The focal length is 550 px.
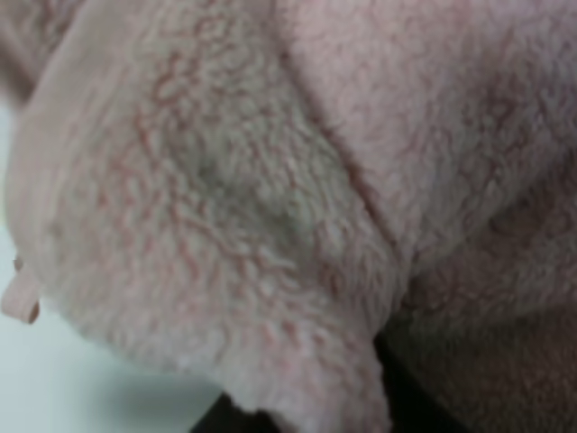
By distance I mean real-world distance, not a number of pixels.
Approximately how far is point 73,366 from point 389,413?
91mm

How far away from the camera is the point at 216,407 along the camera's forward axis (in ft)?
0.284

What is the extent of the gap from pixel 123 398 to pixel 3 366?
3.0cm

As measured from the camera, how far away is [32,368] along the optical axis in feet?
0.450

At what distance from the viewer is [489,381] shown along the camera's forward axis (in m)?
0.130

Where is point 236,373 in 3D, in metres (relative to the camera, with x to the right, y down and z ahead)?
(-0.008, 0.023, 0.081)

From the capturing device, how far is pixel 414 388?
0.297 feet

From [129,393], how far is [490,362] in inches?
3.55

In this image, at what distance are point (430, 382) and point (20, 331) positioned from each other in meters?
0.101

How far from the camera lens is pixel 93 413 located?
139 mm

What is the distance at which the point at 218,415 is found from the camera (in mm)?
84

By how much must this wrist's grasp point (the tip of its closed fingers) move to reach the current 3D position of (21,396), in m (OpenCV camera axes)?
(-0.070, 0.013, 0.012)

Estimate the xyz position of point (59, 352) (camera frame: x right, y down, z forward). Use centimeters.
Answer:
(-5.9, 3.3, 13.9)

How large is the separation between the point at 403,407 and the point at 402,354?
0.147ft

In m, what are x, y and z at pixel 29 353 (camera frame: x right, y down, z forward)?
(-0.066, 0.033, 0.137)

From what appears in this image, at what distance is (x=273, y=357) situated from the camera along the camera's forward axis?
0.079 m

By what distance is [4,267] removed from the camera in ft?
0.447

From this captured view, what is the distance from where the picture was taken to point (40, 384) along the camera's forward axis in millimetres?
137

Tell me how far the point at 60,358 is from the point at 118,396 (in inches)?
0.68
